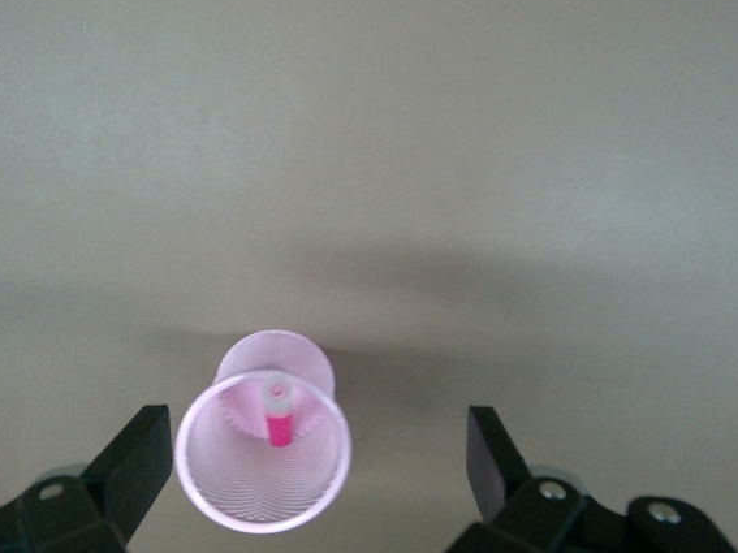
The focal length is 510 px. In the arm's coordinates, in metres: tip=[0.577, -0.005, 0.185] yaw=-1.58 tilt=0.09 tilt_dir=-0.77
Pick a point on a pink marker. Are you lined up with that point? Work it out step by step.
Pink marker: at (276, 387)
Going straight down, the gripper lands at: (320, 329)
Error right in the picture ≈ -0.022 m
Error up in the picture ≈ -0.008 m
Picture right, in the arm's axes = (cos(yaw), sin(yaw)) = (cos(-1.58), sin(-1.58)) = (-0.009, -1.000)
Picture up, in the arm's axes = (-sin(yaw), cos(yaw)) = (1.000, -0.009)
Move = error right * picture right + error up * picture up = -0.022 * (-0.009, -1.000) + (-0.008) * (1.000, -0.009) = (-0.008, 0.022) m
Target = tip + move = (0.577, -0.005) + (-0.008, 0.022) = (0.569, 0.017) m
Length of the move = sqrt((-0.008)^2 + 0.022^2) = 0.023 m
Lined up (within 0.02 m)? 0.023 >= 0.02, so no
